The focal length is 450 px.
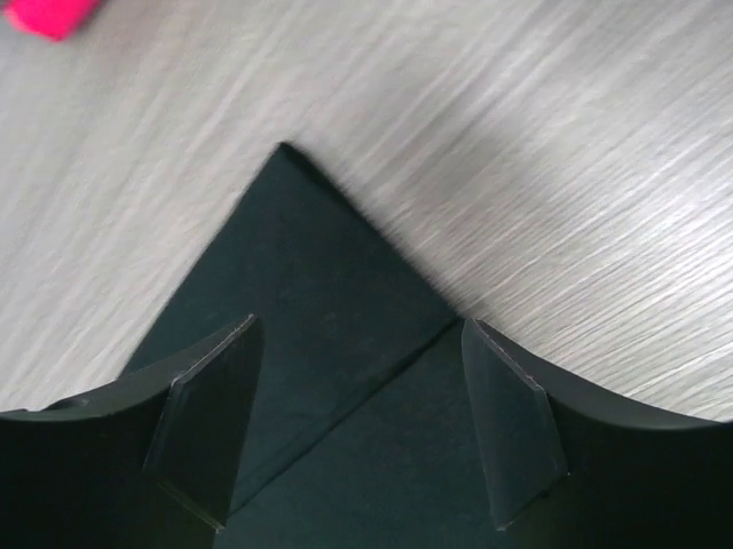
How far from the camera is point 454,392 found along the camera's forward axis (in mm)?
212

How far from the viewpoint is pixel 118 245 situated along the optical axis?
0.275 m

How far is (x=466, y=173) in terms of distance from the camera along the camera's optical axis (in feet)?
0.624

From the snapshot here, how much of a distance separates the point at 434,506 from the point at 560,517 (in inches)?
6.81

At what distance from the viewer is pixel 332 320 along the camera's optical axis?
22.7cm

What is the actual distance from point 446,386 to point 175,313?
0.164 m

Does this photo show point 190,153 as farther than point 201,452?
Yes

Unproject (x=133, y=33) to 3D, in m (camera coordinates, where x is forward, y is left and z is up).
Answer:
(0.237, 0.125, 0.128)

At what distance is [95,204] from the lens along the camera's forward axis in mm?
274

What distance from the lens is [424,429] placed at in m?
0.221

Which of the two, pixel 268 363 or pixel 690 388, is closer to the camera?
pixel 690 388

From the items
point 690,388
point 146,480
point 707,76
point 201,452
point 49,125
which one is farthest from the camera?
point 49,125

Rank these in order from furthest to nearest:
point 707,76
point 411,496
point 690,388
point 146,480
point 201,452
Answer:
point 411,496, point 690,388, point 707,76, point 201,452, point 146,480

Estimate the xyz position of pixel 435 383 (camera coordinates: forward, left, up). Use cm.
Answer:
(21.4, -3.2, -5.2)

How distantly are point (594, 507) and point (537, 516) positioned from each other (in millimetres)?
22

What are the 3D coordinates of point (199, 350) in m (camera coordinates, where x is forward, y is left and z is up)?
(0.109, 0.041, -0.019)

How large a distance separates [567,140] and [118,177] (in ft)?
0.794

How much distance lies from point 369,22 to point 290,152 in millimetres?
68

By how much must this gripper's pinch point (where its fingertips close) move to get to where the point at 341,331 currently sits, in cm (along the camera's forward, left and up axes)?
(7.7, 1.0, -1.1)

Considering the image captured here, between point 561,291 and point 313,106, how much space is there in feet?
0.453

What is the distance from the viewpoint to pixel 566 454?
0.235 ft

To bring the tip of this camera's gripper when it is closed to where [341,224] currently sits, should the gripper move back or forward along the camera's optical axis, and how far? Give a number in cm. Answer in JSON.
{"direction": "forward", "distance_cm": 6.4}

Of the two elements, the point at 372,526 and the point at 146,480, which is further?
the point at 372,526

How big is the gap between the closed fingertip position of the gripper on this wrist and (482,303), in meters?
0.074

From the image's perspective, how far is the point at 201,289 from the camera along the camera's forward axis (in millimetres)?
255

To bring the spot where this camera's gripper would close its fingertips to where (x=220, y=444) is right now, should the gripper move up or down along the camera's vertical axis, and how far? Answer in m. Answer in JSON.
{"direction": "down", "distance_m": 0.024}

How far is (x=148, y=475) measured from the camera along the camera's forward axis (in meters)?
0.073
